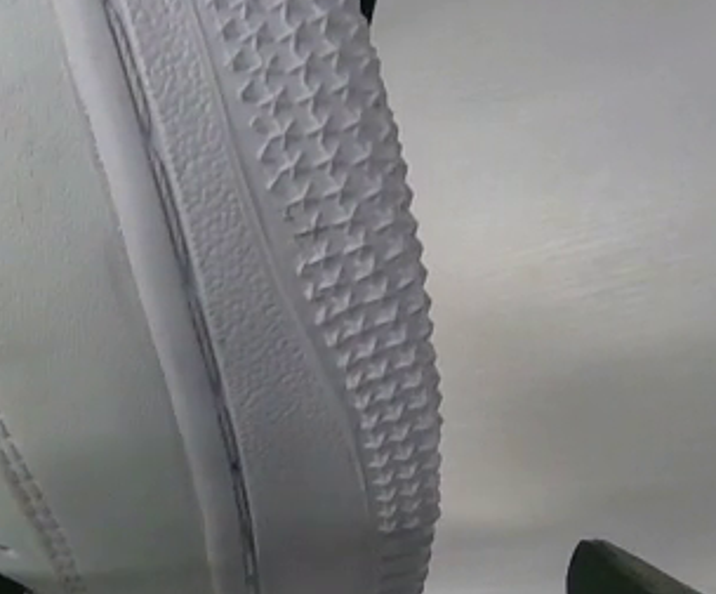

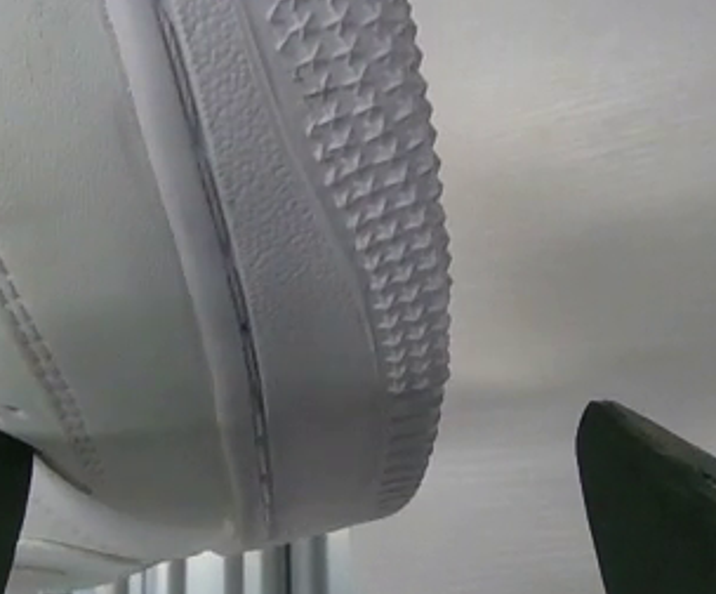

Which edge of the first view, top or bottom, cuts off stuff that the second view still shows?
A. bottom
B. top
A. bottom
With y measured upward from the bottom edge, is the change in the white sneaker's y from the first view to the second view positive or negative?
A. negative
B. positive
B. positive
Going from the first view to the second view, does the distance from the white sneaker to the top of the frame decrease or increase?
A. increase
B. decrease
B. decrease
